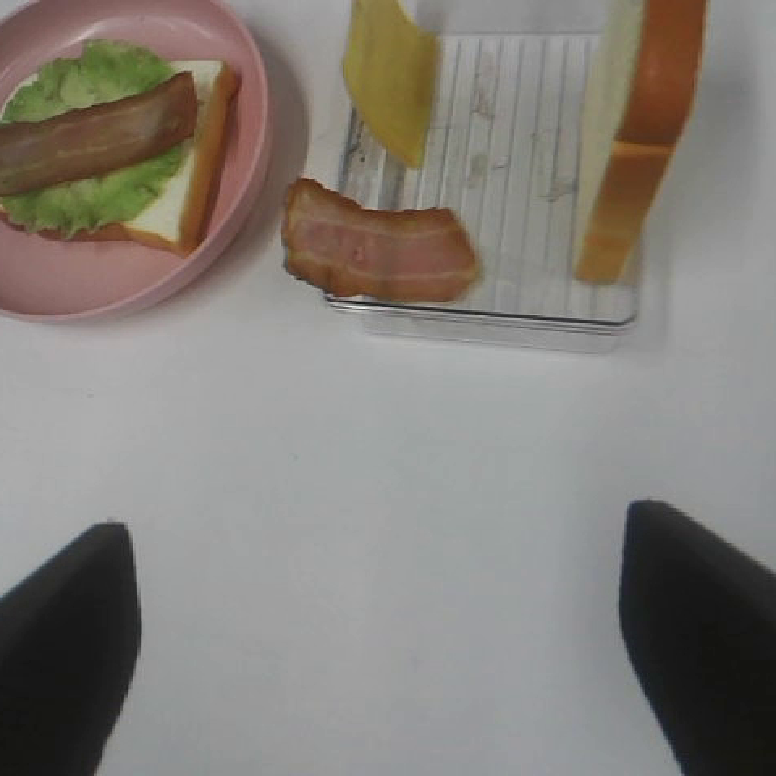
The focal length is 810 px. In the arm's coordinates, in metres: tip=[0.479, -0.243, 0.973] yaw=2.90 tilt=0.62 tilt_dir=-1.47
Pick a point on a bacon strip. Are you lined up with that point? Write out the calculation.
Bacon strip: at (80, 144)
Spot straight below the gripper: (482, 547)
Offset right in the image ≈ -0.201 m
Offset up in the image ≈ 0.204 m
Image right, in the arm's axes = (cos(yaw), sin(yaw)) = (cos(2.90), sin(2.90)) = (-0.971, 0.239)
Image up, in the arm's axes = (-sin(yaw), cos(yaw)) = (-0.239, -0.971)
Move = offset right × image right + offset up × image up = -0.201 × (-0.971, 0.239) + 0.204 × (-0.239, -0.971) = (0.146, -0.246) m
Goal = tip + move = (0.479, -0.243) + (0.146, -0.246) = (0.625, -0.489) m
Distance to move = √(0.146² + (-0.246)²) = 0.286 m
Lined up (within 0.02 m)? 0.286 ≥ 0.02, so no
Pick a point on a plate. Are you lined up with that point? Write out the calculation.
Plate: at (26, 275)
Spot straight below the gripper: (482, 547)
Offset right in the image ≈ -0.237 m
Offset up in the image ≈ 0.140 m
Image right, in the arm's axes = (cos(yaw), sin(yaw)) = (cos(2.90), sin(2.90)) = (-0.971, 0.239)
Image up, in the arm's axes = (-sin(yaw), cos(yaw)) = (-0.239, -0.971)
Move = offset right × image right + offset up × image up = -0.237 × (-0.971, 0.239) + 0.140 × (-0.239, -0.971) = (0.197, -0.193) m
Goal = tip + move = (0.479, -0.243) + (0.197, -0.193) = (0.676, -0.436) m
Distance to move = √(0.197² + (-0.193)²) = 0.276 m
Lined up (within 0.02 m)? 0.276 ≥ 0.02, so no
